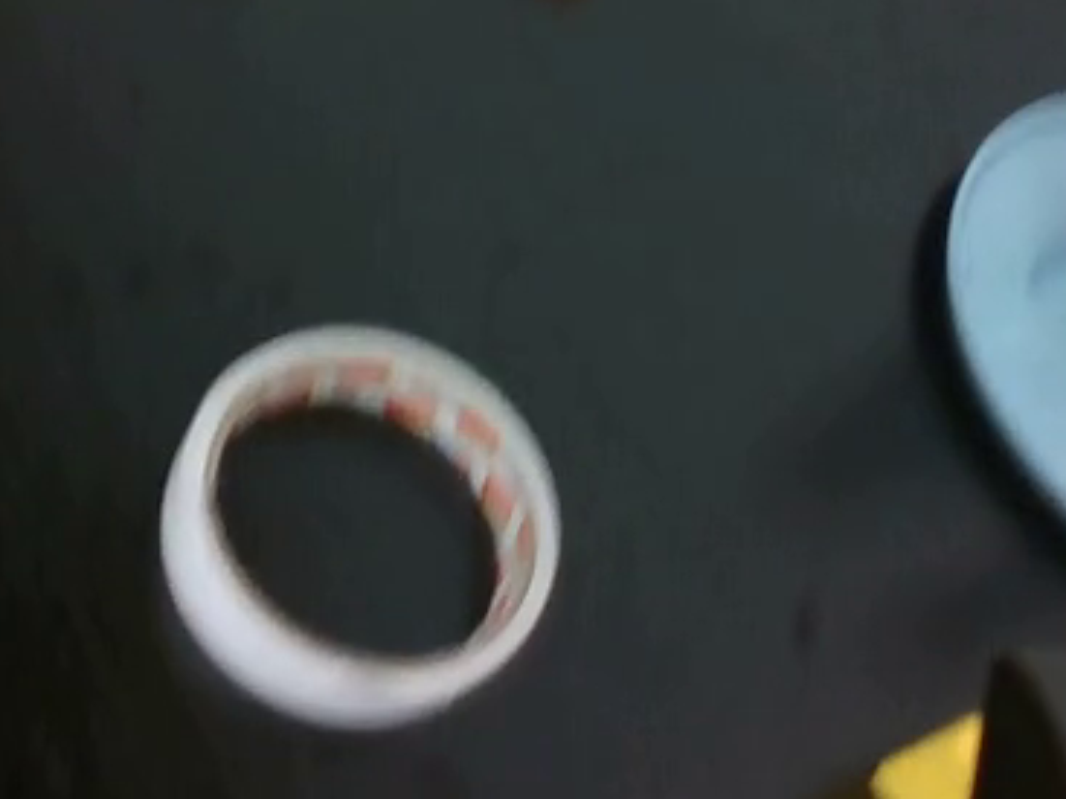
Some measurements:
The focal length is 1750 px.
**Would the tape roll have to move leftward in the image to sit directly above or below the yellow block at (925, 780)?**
no

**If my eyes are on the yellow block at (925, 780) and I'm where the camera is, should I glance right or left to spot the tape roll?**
left

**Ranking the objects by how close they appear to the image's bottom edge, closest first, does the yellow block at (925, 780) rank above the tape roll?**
yes

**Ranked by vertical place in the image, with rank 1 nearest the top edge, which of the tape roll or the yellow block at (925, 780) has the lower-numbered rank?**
the tape roll

